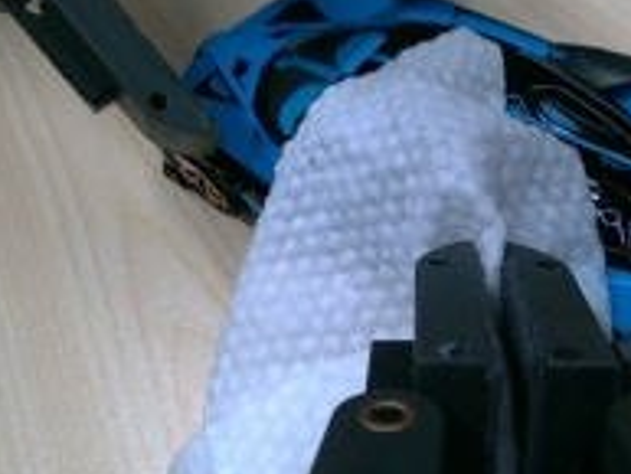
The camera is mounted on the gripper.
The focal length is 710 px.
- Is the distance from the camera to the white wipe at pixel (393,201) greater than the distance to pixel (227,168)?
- No
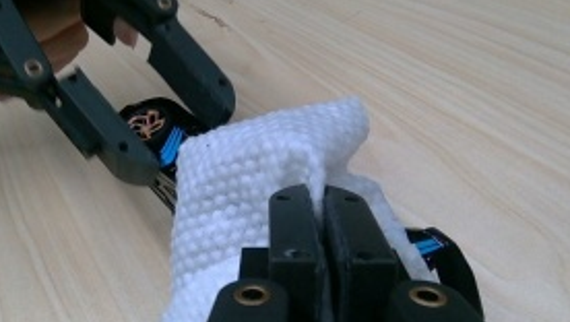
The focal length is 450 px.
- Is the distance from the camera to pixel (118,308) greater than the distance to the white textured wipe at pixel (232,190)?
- Yes
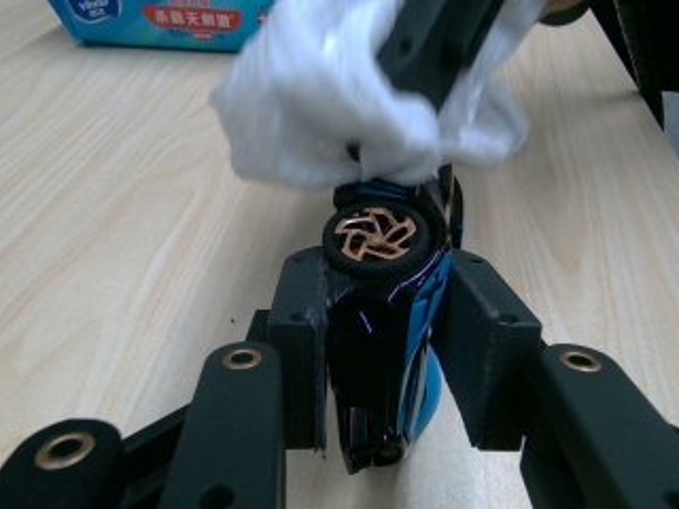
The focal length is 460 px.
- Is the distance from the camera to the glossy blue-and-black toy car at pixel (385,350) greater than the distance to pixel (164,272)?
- No
